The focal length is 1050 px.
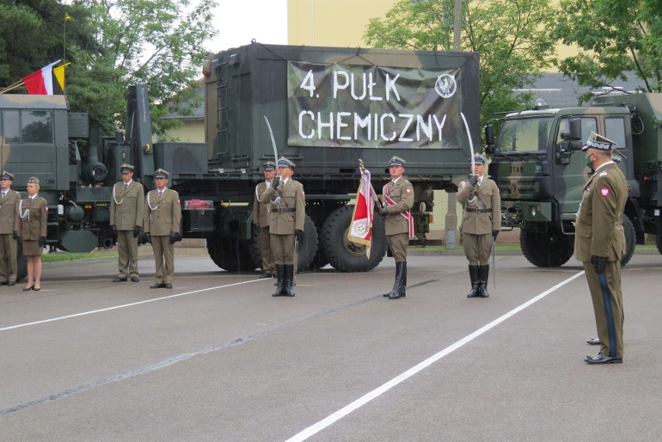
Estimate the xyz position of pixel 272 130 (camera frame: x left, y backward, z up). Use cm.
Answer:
(101, -1814, 156)

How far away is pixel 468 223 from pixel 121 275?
627 centimetres

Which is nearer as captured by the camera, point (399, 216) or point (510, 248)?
point (399, 216)

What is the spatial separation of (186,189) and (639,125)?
8565mm

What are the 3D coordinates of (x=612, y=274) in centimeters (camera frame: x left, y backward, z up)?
(-235, -877, -44)

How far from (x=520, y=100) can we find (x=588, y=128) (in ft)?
40.5

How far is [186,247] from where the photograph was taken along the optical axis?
32.3 meters

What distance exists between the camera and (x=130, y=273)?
1756cm

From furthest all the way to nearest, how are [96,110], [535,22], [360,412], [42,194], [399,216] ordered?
[535,22], [96,110], [42,194], [399,216], [360,412]

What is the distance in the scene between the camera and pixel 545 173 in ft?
62.3

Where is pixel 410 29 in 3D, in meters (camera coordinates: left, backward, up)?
(-2.52, -33.31, 6.04)

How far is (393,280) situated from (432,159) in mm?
3155

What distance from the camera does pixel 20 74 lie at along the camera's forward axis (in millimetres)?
23469

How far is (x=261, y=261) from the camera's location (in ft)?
59.5

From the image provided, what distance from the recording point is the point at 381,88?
18.9 m

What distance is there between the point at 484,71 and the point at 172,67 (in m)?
12.5

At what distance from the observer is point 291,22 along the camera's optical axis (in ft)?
172

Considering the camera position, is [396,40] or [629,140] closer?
[629,140]

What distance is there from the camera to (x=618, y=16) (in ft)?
87.6

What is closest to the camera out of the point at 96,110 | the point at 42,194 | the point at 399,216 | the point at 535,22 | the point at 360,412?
the point at 360,412

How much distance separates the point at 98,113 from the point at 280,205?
10617mm

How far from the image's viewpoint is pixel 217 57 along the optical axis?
19094 mm

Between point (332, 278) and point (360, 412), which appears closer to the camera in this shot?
point (360, 412)
